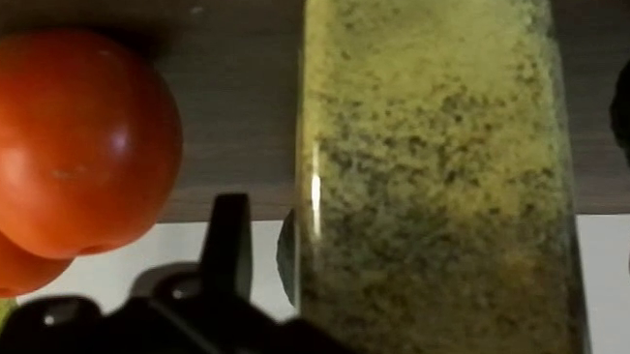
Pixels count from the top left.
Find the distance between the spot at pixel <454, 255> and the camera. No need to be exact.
around 0.15 metres

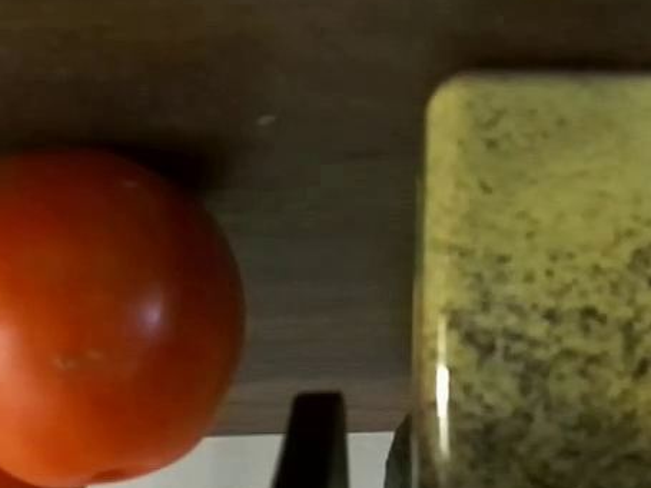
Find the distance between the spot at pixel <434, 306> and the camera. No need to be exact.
around 0.15 metres

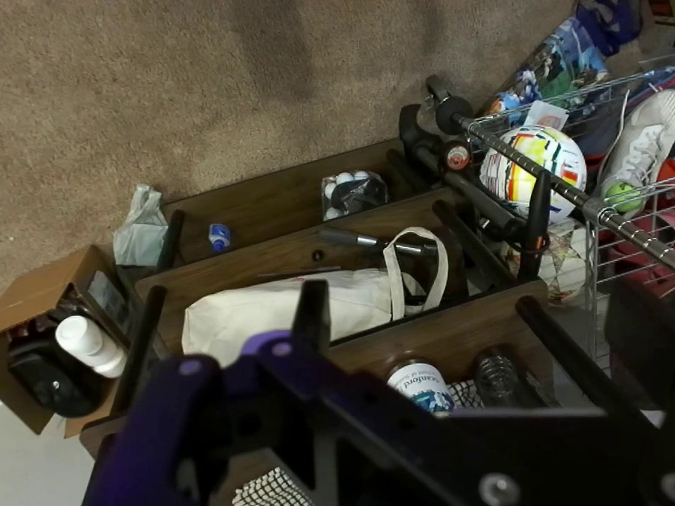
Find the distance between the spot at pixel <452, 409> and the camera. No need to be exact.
around 0.59 metres

